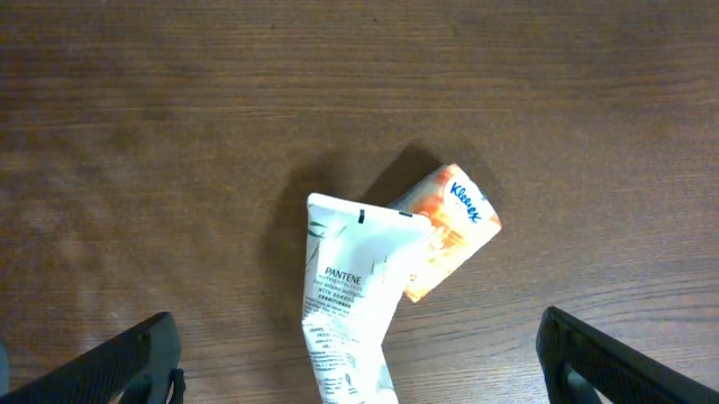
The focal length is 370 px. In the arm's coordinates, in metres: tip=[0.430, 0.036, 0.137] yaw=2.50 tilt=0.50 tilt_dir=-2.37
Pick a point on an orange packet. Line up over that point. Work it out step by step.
Orange packet: pixel (445, 198)
Going straight down, the gripper lands at: (343, 272)
Gap right in the image ≈ 0.061 m
Gap up in the image ≈ 0.042 m
Image right, in the arm's axes = (cos(yaw), sin(yaw)) = (cos(2.50), sin(2.50)) = (-0.801, 0.598)
Image up, in the arm's axes = (-sin(yaw), cos(yaw)) = (-0.598, -0.801)
Move = gap right * image right + gap up * image up = 0.061 * (-0.801, 0.598) + 0.042 * (-0.598, -0.801) = (-0.074, 0.003) m
New position = tip + move = (0.430, 0.036) + (-0.074, 0.003) = (0.356, 0.039) m
Length of the move = sqrt((-0.074)^2 + 0.003^2) = 0.074 m
Already lined up (within 0.02 m)? 0.074 >= 0.02, so no
